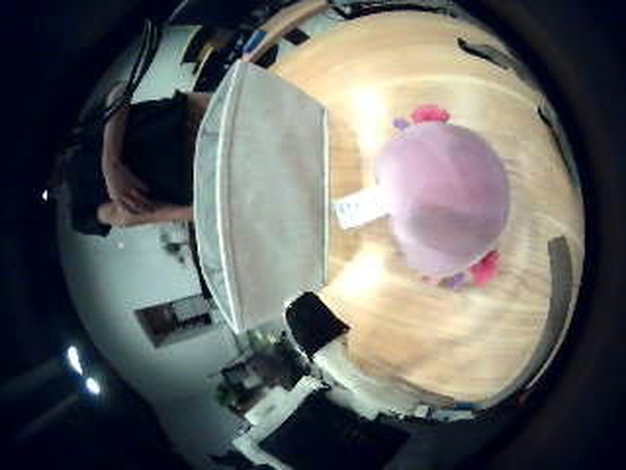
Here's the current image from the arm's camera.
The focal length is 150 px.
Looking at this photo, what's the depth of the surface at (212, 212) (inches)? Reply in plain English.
The surface at (212, 212) has a depth from the camera of 11.2 inches.

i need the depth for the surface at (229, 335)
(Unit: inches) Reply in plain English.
From where the picture was taken, the surface at (229, 335) is about 103.7 inches away.

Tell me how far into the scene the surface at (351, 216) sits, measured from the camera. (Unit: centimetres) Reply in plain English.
In camera coordinates, the surface at (351, 216) has a depth of 11.5 centimetres.

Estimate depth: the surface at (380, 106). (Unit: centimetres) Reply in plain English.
Along the camera's viewing axis, the surface at (380, 106) is 14.4 centimetres out.

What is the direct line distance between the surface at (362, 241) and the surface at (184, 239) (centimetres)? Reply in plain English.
The actual distance between the surface at (362, 241) and the surface at (184, 239) is close to 244.8 centimetres.

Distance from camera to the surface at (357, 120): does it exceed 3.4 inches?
yes

